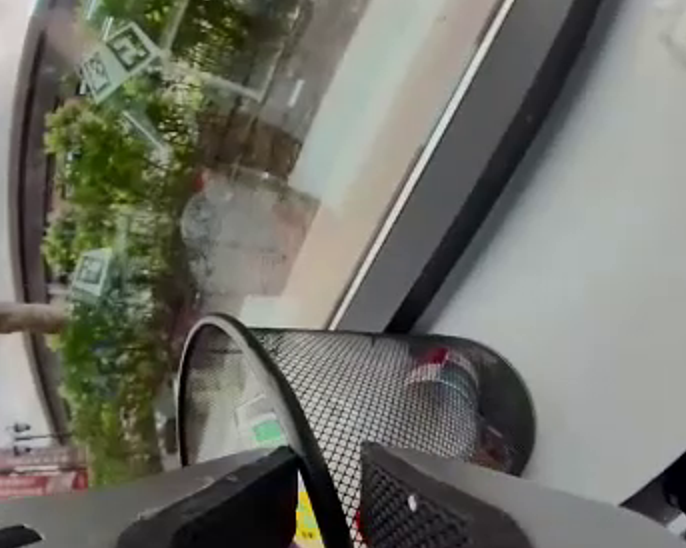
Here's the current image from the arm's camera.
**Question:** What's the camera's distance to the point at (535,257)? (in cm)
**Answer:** About 28.5 cm.

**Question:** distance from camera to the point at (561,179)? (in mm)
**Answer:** About 272 mm.

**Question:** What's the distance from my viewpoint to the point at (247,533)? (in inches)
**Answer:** About 2.6 in.

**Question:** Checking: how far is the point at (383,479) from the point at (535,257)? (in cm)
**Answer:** About 28.5 cm.

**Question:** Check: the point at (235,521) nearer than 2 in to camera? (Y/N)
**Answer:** N.

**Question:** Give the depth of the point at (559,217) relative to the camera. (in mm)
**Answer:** About 271 mm.

